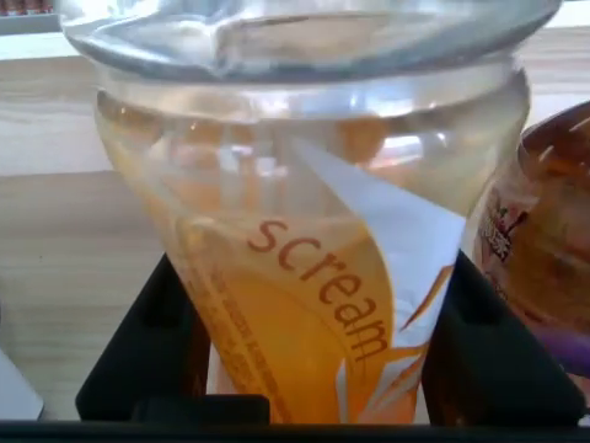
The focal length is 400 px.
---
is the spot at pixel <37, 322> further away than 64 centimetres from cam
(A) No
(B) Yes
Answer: (A)
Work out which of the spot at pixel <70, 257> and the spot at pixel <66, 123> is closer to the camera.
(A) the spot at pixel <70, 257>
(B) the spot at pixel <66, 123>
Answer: (A)
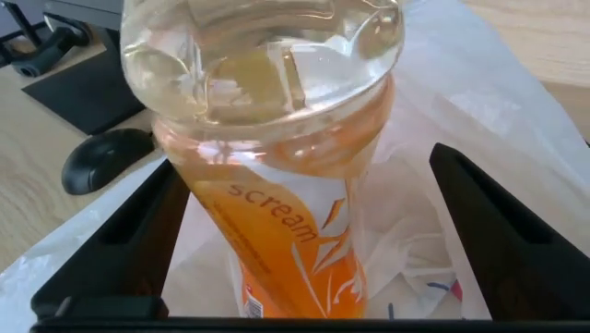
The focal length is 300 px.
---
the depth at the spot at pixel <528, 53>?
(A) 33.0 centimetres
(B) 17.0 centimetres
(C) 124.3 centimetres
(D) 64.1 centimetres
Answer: (A)
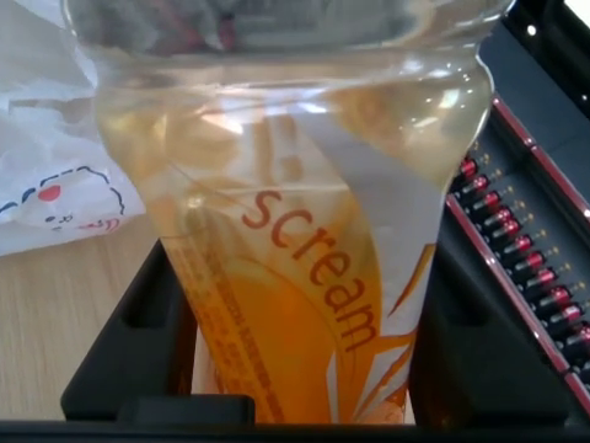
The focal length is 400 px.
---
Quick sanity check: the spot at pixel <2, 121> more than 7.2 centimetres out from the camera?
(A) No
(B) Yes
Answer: (B)
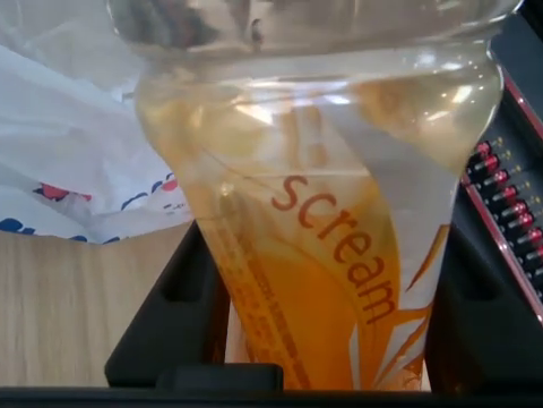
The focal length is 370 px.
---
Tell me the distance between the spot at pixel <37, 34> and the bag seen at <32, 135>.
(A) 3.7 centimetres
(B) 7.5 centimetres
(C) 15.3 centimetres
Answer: (C)
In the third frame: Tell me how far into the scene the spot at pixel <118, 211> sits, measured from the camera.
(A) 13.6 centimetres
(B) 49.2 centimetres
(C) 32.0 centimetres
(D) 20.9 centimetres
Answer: (D)
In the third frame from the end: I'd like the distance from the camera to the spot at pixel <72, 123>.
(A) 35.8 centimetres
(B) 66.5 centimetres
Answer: (A)
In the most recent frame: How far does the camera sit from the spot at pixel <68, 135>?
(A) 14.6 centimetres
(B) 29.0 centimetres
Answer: (A)
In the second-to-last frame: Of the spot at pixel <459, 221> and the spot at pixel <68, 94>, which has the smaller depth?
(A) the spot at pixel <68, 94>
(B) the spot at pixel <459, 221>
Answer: (A)
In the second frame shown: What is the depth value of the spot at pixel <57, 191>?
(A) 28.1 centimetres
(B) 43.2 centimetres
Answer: (A)
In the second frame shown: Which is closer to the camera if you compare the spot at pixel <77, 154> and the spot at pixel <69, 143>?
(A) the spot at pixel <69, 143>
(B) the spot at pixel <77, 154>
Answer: (B)
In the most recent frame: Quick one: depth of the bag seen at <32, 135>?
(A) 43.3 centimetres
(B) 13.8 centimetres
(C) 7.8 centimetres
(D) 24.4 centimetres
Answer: (B)
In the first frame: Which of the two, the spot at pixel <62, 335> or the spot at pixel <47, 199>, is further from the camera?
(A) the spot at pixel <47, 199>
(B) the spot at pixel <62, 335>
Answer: (A)
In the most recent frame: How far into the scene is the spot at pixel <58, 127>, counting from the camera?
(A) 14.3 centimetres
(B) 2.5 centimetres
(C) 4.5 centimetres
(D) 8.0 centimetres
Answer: (A)
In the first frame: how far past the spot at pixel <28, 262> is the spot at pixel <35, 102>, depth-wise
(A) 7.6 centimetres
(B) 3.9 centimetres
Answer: (A)
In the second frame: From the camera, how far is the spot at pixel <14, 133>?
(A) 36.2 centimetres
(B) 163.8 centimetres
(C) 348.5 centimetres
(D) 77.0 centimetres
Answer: (A)
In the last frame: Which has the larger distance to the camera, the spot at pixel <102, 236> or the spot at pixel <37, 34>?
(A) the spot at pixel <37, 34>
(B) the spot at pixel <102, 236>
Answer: (A)
